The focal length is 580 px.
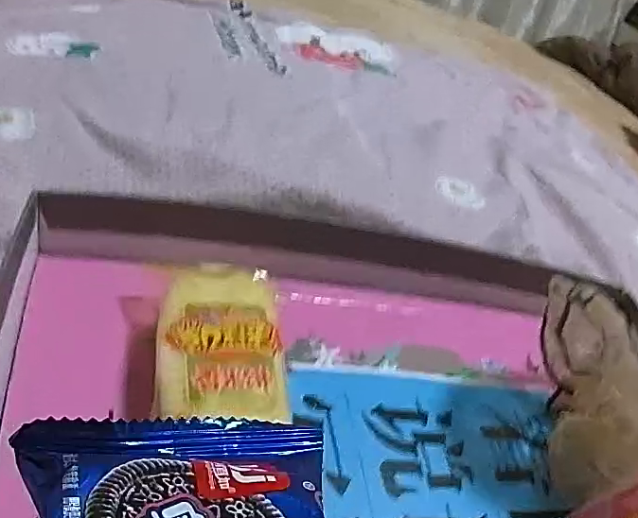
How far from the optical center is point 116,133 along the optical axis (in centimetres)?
29.6

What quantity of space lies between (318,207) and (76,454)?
0.660ft

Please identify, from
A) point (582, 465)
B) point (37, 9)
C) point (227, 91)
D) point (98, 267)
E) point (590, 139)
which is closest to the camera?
point (582, 465)

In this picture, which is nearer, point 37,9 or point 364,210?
point 364,210

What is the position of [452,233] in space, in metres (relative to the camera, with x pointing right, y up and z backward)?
(0.075, 0.016, -0.322)

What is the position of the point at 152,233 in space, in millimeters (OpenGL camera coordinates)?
(-65, 11, -225)

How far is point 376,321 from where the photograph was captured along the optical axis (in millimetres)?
246

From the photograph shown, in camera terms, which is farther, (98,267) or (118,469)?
(98,267)

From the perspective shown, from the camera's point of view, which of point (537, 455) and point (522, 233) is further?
point (522, 233)

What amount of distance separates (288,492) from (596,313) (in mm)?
128

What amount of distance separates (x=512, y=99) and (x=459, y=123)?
0.736 ft

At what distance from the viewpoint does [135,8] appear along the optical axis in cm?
54.1

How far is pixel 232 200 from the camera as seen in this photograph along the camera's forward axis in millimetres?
269

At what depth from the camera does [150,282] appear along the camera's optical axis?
21.9cm

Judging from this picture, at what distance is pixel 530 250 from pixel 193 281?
0.224 metres

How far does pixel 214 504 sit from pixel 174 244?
5.62 inches

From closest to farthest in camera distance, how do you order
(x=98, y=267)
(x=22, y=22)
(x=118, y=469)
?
(x=118, y=469) → (x=98, y=267) → (x=22, y=22)

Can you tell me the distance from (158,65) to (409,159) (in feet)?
0.614

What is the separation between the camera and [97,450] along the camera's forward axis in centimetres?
10.5

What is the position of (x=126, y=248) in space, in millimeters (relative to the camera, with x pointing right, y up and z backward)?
(-75, 6, -222)

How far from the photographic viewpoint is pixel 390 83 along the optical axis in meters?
0.536

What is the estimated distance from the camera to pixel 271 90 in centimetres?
41.9

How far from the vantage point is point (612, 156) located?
2.111 ft
